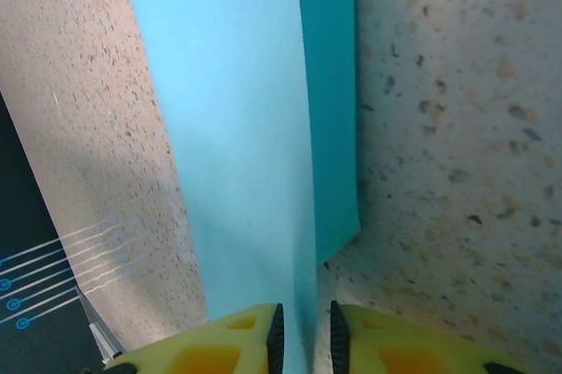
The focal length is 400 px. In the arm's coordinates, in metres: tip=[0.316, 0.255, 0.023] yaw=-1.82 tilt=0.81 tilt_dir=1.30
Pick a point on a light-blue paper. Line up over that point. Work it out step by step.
Light-blue paper: pixel (245, 13)
Going straight down, the gripper lands at: (320, 312)
Offset right in the picture ≈ -0.024 m
Offset up in the picture ≈ 0.067 m
Picture right, in the arm's axes = (cos(yaw), sin(yaw)) = (cos(-1.82), sin(-1.82)) = (-0.247, -0.969)
Picture up, in the arm's axes = (-sin(yaw), cos(yaw)) = (0.969, -0.247)
Move = offset right · picture right + offset up · picture up = -0.024 · (-0.247, -0.969) + 0.067 · (0.969, -0.247) = (0.071, 0.007) m
Goal = tip + move = (0.316, 0.255) + (0.071, 0.007) = (0.387, 0.262) m
Length of the move = √(0.071² + 0.007²) = 0.071 m
Lined up already (within 0.02 m)? 0.071 ≥ 0.02, so no
